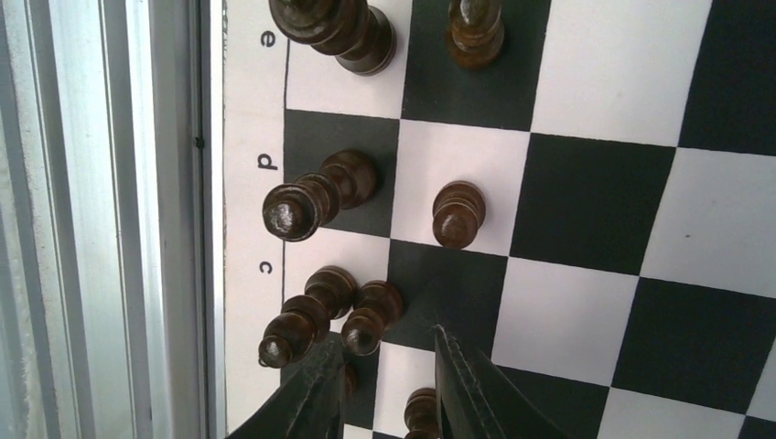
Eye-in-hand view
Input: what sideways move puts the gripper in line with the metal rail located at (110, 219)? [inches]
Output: Left 4.3 inches.
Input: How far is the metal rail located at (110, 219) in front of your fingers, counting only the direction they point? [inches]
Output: About 2.3 inches.
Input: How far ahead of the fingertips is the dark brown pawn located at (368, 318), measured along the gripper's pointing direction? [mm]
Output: About 18 millimeters.
